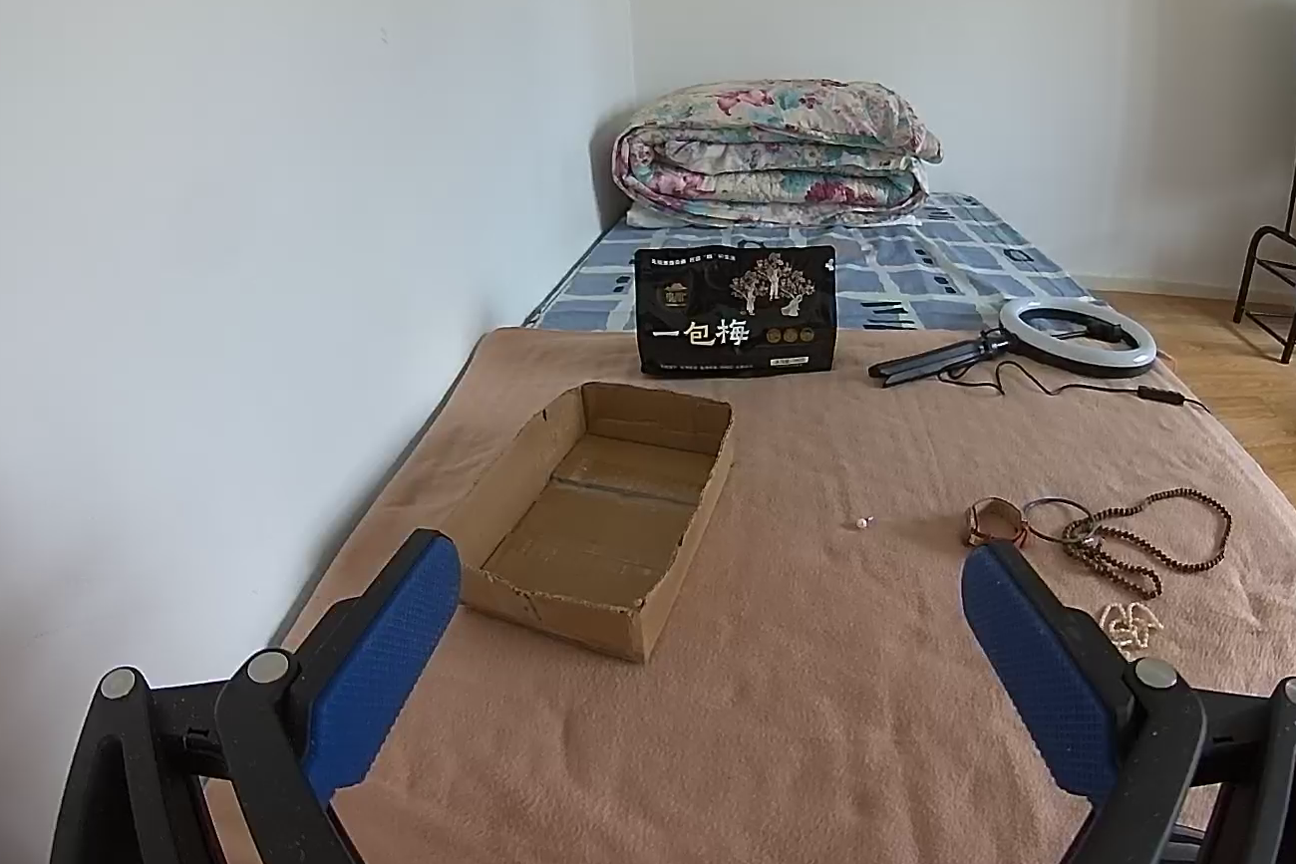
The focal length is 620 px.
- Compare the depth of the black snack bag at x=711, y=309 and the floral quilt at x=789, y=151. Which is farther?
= floral quilt
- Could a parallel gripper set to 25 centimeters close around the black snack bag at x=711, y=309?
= yes
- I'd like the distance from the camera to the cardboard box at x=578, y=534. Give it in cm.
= 48.9
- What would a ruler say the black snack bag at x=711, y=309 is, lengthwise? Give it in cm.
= 22.9
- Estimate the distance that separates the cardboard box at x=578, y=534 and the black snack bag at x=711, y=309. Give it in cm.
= 31.5
